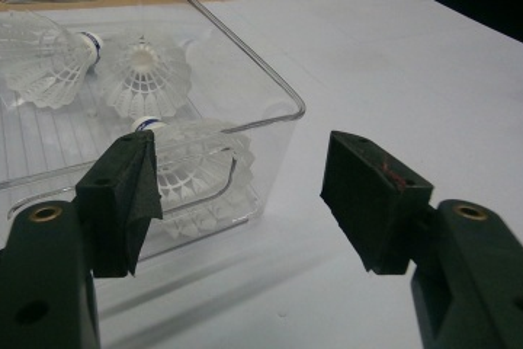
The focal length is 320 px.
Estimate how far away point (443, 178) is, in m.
0.24
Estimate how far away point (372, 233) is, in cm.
8.6
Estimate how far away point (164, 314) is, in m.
0.14
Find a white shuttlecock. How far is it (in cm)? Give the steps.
Pixel: (47, 54)
Edge pixels: (24, 99), (52, 21)
Span in pixels = sqrt((52 - 24)^2 + (99 - 21)^2) = 83 px
Real span: about 5.9 cm
Depth = focal length * real span / span in pixels = 320 * 5.9 / 83 = 22.7 cm
